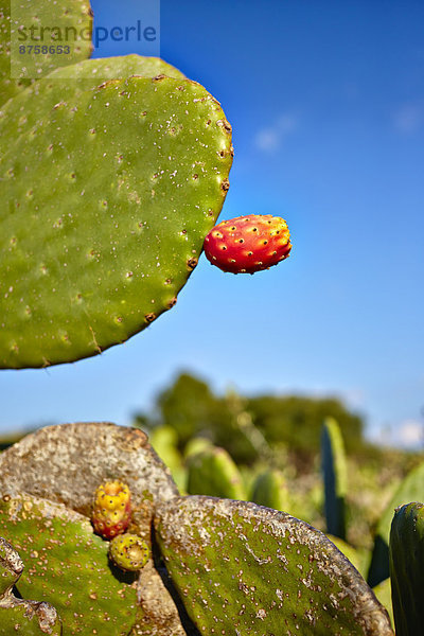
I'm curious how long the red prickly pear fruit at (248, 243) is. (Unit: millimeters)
73 millimeters

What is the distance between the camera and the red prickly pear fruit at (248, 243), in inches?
30.2 inches

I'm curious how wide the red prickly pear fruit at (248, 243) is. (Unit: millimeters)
49 millimeters

